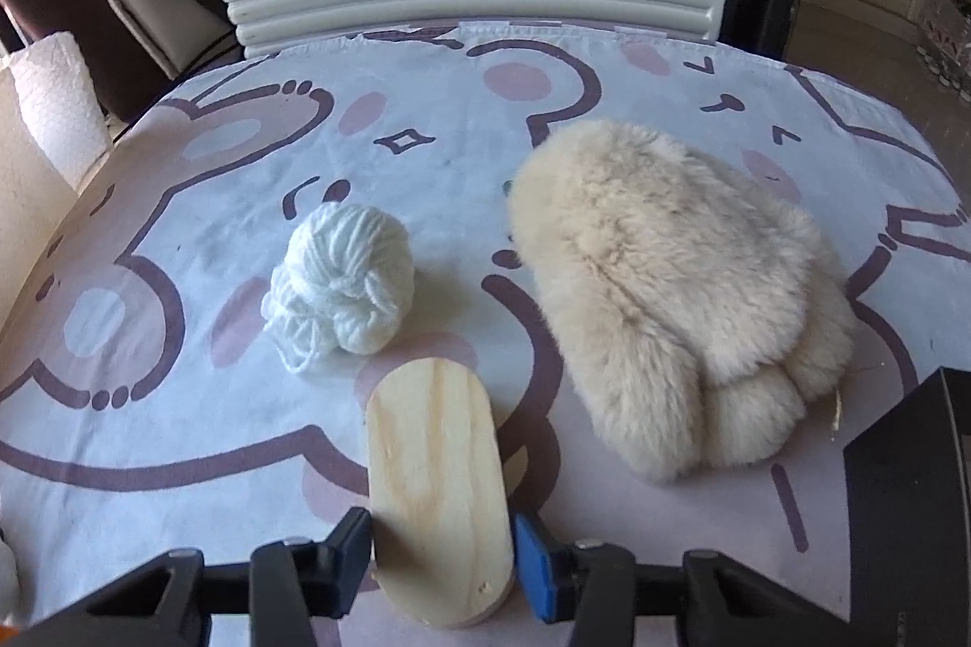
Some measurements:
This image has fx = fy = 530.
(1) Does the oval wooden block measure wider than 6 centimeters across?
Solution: No.
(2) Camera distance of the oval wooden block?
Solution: 14.2 centimeters.
